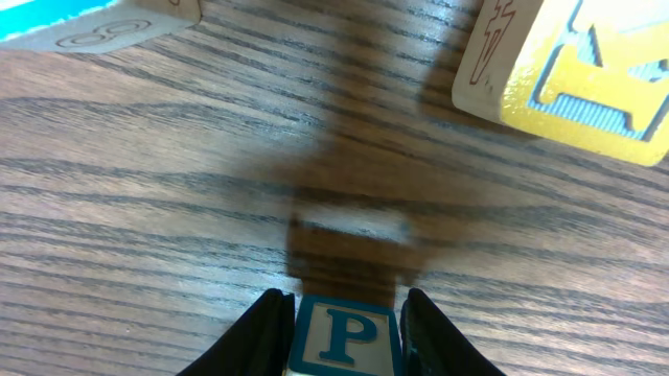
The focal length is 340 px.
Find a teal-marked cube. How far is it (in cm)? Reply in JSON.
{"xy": [347, 337], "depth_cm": 8.8}
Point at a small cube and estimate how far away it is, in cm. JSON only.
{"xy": [94, 26], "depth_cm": 6.3}
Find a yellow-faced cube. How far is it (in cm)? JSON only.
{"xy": [562, 76], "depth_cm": 5.5}
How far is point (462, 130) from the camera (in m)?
0.09
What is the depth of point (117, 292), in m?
0.11
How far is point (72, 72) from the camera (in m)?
0.09
